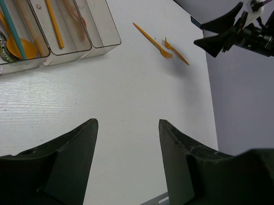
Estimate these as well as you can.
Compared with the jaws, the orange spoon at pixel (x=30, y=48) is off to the left.
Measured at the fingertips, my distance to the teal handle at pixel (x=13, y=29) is 10.5 inches.
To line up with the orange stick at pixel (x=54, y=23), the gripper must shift left.
